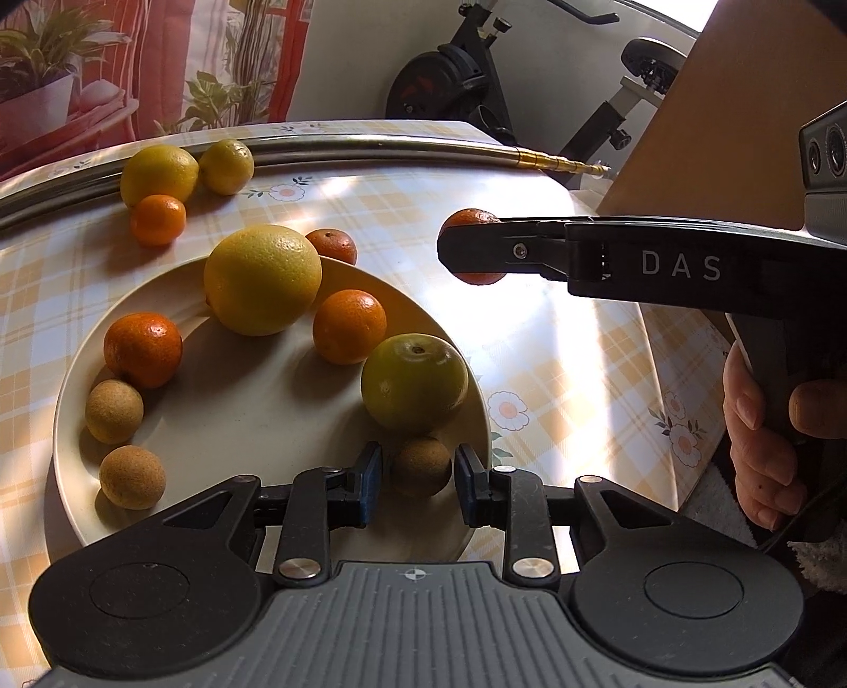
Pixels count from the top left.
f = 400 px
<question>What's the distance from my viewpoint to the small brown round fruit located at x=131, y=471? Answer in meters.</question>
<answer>0.115 m</answer>
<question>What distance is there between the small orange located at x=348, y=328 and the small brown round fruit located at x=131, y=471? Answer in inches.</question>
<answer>4.7 in</answer>
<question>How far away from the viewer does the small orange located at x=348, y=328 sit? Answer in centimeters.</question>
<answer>18.9 cm</answer>
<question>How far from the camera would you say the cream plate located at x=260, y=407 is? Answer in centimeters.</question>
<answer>17.6 cm</answer>
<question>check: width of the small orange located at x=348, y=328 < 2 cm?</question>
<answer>no</answer>
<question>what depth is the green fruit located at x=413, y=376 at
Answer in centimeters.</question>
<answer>16.1 cm</answer>
